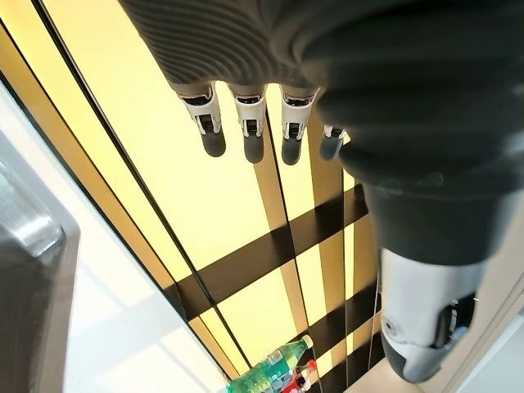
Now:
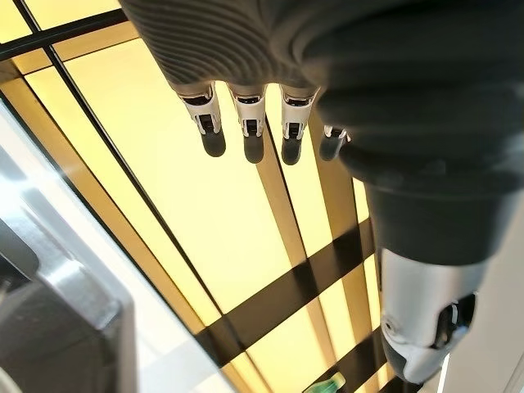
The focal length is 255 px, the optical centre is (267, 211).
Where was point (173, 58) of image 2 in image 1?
on the gripper
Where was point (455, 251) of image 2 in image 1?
on the gripper
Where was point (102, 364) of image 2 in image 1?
[33, 290]
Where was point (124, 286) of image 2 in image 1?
[69, 212]
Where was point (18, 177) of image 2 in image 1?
out of view
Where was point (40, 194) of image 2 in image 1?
out of view
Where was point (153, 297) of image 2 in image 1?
[111, 236]
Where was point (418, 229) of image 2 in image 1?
on the gripper
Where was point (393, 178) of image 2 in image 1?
on the gripper
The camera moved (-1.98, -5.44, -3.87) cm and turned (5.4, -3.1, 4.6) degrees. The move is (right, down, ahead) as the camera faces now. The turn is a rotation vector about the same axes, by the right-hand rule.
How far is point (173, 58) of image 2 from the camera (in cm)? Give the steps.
Same point in image 1: it moves with the camera, so can't triangulate
Depth by eye ≈ 7.6 cm
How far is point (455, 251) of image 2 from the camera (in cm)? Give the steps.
Same point in image 1: it moves with the camera, so can't triangulate
Depth by eye ≈ 7.1 cm
